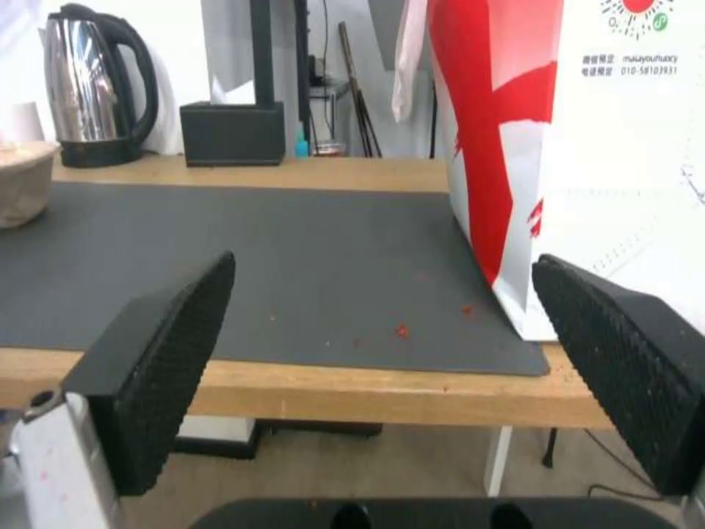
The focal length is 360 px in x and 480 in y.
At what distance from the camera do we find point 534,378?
0.230m

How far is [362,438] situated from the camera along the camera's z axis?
4.338ft

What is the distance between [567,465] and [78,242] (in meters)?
1.488

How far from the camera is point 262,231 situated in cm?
45.9

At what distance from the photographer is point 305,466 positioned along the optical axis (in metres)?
1.218

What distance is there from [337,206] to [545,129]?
342 millimetres

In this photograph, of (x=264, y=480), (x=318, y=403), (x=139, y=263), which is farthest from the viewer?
(x=264, y=480)

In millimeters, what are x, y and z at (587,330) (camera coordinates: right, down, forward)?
(64, 14, 97)

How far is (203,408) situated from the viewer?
22.4 centimetres

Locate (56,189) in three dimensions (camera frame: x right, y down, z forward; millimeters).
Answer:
(-513, -94, 601)

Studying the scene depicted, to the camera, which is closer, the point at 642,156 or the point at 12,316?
the point at 642,156

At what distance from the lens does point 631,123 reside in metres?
0.220

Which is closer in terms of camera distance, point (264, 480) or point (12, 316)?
point (12, 316)

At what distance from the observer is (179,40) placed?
790mm

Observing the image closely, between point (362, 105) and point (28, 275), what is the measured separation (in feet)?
7.994

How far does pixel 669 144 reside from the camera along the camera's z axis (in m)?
0.219

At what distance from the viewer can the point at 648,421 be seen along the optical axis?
7.8 cm

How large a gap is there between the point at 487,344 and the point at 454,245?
17.2 cm

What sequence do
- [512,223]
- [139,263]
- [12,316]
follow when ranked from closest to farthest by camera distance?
[512,223] → [12,316] → [139,263]

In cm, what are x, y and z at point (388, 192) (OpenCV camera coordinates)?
(5.7, -8.9, 60.3)

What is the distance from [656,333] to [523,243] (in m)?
0.178

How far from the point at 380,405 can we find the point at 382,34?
6.047 feet

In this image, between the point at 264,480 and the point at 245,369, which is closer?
the point at 245,369
